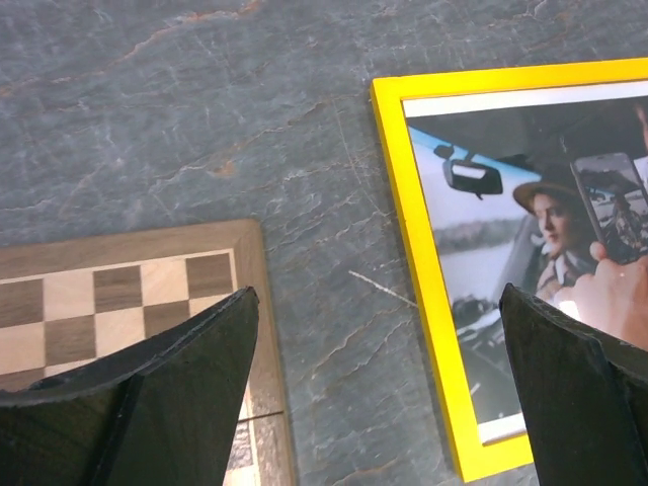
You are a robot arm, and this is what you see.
The remaining forward travel before the fingers are even with the board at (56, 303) is 7.7cm.
The lateral offset of the board from the gripper fingertips is 22.2cm left.
